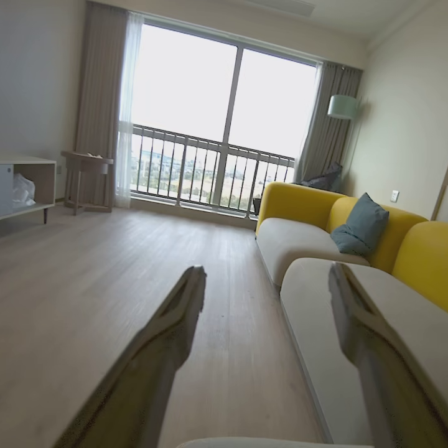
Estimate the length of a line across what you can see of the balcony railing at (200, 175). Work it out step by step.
Real size: about 77.7 cm
Endpoints: (195, 203), (209, 139)
Size in pixels = sqrt((209 - 195)^2 + (203 - 139)^2) = 66 px
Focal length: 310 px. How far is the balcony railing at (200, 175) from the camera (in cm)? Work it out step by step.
Depth = focal length * real size / size in pixels = 310 * 77.7 / 66 = 365.0 cm
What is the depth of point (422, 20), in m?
2.34
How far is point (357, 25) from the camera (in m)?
2.96
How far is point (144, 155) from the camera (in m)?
3.59
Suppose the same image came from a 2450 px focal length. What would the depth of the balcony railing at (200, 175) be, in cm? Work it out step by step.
Depth = focal length * real size / size in pixels = 2450 * 77.7 / 66 = 2884.3 cm
